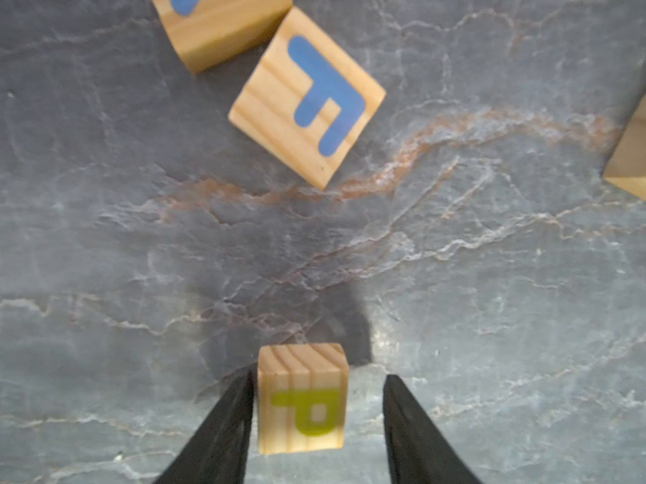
Would you mind estimating how wide the block @ (x=308, y=101) is?
A) 1.4 cm B) 3.0 cm
-> B)
How far off is the block @ (x=308, y=101) from whoever took this picture?
A) 15.2 cm B) 6.9 cm
-> B)
